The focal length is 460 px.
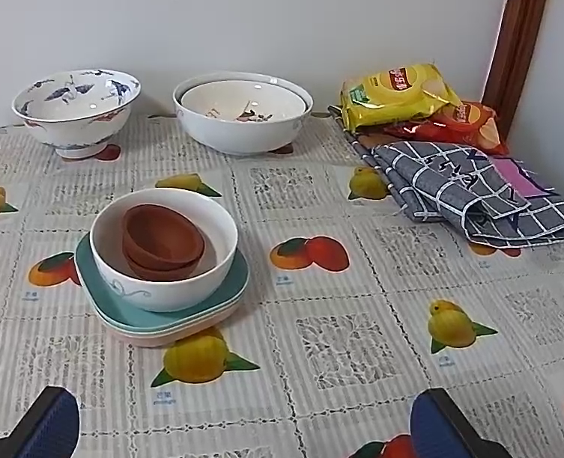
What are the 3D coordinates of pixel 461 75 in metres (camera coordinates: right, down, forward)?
(0.357, -0.308, 0.830)

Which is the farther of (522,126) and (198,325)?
(522,126)

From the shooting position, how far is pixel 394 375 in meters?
0.372

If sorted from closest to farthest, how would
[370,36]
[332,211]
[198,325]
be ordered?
[198,325], [332,211], [370,36]

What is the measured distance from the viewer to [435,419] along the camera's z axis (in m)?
0.100

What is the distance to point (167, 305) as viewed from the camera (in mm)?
346

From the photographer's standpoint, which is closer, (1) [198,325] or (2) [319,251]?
(1) [198,325]

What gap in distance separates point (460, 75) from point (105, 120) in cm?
66.6

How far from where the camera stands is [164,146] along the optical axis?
631mm

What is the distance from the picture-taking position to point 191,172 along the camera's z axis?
579 mm

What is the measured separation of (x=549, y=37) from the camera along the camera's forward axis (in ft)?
2.323

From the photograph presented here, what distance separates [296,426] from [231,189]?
12.35 inches

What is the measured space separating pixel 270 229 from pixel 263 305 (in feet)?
0.371

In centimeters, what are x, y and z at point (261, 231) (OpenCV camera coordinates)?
(-2.3, 0.3, 50.3)

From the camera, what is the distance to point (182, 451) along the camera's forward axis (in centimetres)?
29.6

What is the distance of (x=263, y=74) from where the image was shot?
739mm

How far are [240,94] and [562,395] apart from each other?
60.2 centimetres

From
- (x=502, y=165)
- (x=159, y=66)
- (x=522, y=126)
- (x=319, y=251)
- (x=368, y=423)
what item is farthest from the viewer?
(x=522, y=126)

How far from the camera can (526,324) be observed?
1.448ft

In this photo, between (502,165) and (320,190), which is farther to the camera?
(502,165)

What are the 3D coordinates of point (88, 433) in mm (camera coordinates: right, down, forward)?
(-141, 149, 292)

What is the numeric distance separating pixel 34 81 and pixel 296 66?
42.7cm

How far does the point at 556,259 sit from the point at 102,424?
1.864 feet
